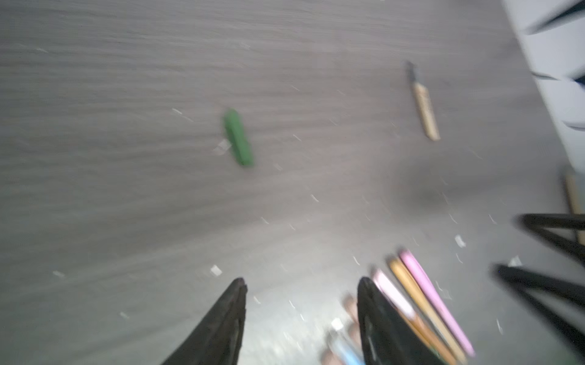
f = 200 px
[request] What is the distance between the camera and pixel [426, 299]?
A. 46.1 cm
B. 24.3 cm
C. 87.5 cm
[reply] B
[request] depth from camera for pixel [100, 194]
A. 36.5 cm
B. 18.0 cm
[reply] B
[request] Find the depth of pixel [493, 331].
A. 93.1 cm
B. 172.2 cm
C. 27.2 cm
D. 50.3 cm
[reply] C
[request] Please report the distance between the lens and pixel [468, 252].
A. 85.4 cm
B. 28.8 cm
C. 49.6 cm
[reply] B
